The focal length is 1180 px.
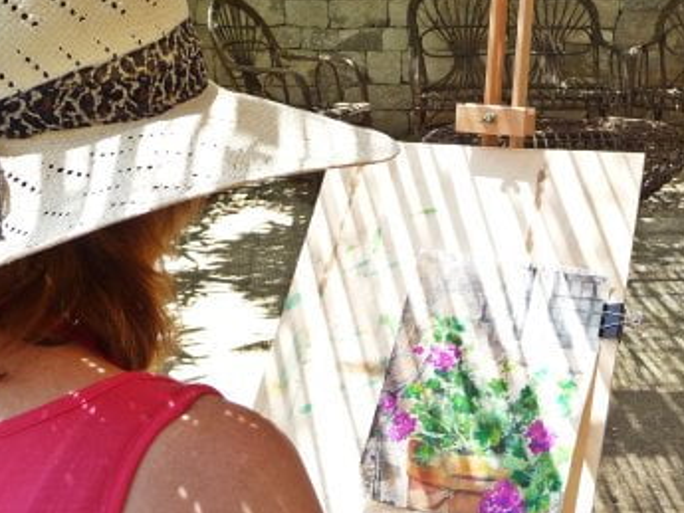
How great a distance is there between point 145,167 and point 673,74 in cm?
687

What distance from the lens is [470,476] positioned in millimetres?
1464

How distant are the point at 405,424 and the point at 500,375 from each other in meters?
0.14

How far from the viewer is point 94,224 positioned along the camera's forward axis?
843mm

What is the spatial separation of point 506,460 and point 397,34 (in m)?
6.02

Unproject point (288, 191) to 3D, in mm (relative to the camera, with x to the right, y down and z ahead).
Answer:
(-278, -346, 6289)

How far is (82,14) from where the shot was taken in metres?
0.86

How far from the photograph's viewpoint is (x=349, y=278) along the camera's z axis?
5.47ft

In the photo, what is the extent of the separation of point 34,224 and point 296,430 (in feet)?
2.49

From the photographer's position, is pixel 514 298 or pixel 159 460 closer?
pixel 159 460

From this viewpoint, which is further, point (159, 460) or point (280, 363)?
point (280, 363)

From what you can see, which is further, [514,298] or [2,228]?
[514,298]

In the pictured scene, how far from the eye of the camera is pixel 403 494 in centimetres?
147

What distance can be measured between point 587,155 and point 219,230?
12.9 feet

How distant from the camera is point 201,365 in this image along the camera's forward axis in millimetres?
3779

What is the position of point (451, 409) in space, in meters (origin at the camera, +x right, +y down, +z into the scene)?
(0.14, 0.20, 1.53)

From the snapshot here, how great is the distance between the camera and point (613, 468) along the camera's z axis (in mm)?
2995

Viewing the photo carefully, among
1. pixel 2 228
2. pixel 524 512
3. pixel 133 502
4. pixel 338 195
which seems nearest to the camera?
pixel 133 502

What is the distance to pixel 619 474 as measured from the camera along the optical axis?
2.96 metres

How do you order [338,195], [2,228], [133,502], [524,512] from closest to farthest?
1. [133,502]
2. [2,228]
3. [524,512]
4. [338,195]

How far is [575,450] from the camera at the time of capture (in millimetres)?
1456

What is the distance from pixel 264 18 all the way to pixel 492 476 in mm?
5990

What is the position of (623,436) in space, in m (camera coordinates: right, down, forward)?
(0.77, 0.49, 3.19)
